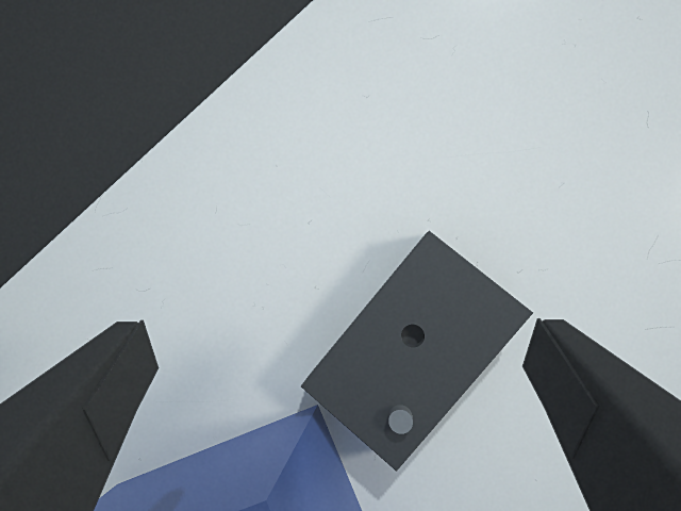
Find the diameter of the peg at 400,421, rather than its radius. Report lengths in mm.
10
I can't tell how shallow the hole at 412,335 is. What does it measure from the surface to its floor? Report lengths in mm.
6
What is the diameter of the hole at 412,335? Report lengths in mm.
10
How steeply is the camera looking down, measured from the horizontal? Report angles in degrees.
82
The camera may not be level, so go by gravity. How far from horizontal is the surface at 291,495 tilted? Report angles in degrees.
90
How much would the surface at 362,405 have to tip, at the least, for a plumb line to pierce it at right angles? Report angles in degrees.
0
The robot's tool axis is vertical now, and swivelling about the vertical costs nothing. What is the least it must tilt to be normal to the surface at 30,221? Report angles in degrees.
0
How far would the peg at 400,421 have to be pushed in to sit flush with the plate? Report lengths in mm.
6
